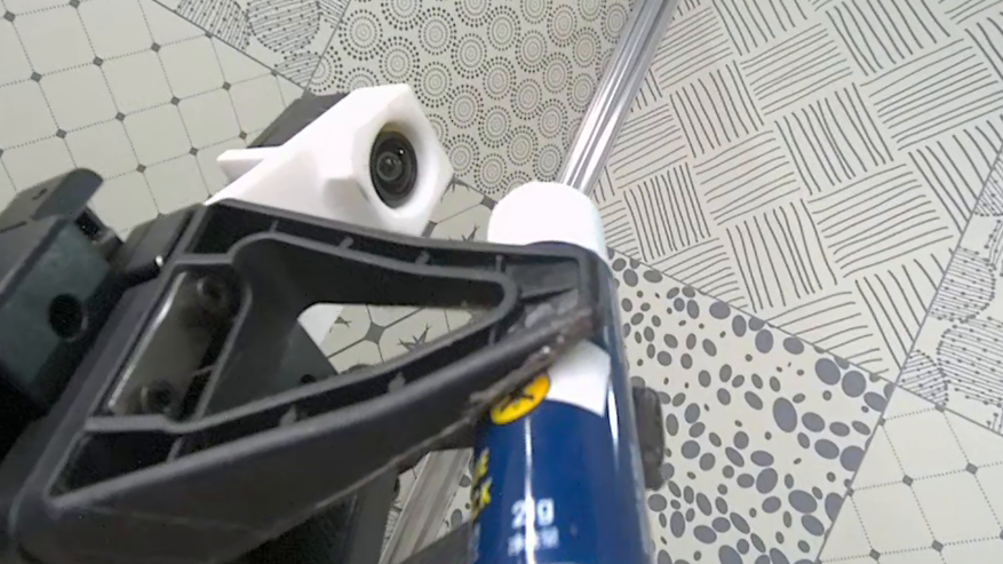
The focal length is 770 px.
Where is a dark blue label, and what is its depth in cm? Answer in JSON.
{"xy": [557, 486], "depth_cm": 9.7}
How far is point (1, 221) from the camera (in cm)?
13.3
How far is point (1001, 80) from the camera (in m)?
0.611
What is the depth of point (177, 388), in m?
0.119
